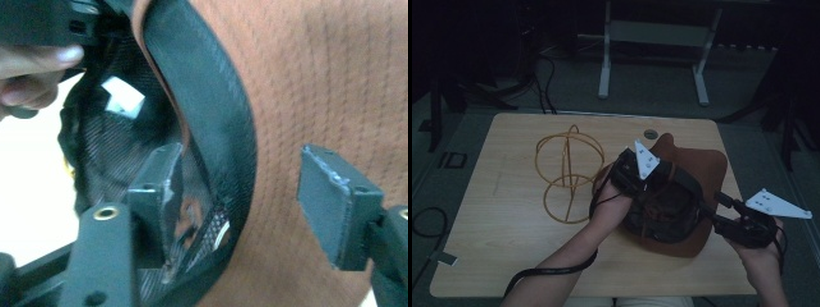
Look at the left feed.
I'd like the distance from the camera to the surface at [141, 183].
Roughly 77 mm.

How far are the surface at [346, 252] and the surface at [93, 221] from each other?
Roughly 67 mm.

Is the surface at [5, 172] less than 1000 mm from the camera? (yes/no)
Yes.

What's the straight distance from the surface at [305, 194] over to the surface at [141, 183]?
Roughly 59 mm.

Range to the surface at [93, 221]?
Roughly 68 mm.

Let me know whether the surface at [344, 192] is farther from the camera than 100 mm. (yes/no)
No.

